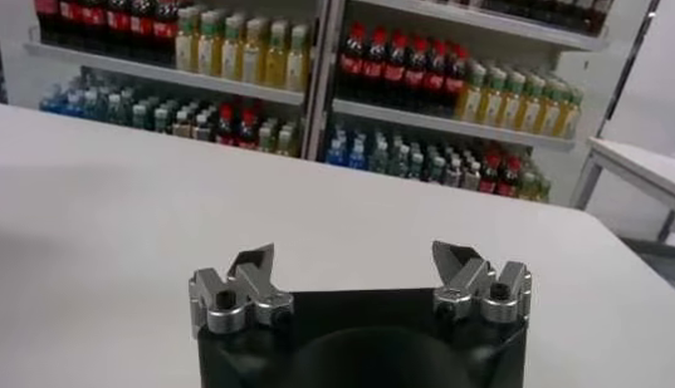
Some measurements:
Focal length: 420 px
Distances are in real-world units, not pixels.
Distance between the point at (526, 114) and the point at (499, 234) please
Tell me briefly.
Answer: Approximately 1.05m.
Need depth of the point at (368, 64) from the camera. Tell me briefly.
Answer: 1.39m from the camera.
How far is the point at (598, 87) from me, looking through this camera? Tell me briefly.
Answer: I'd estimate 1.59m.
